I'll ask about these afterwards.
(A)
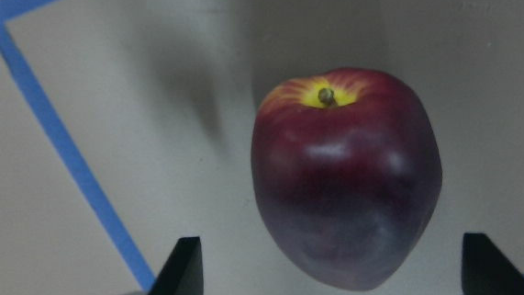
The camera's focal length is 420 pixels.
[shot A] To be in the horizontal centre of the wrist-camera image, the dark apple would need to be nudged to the left.
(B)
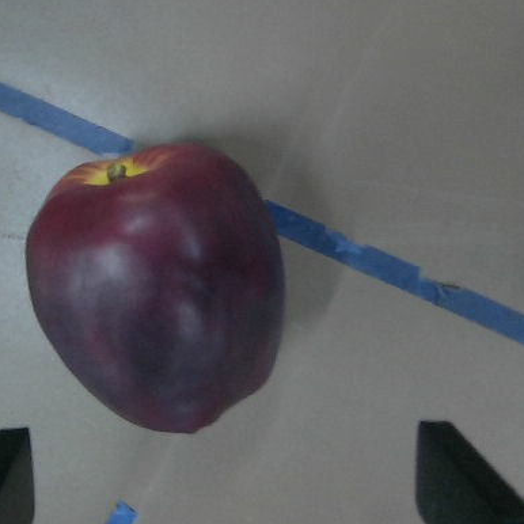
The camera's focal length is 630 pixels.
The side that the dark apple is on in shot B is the left.
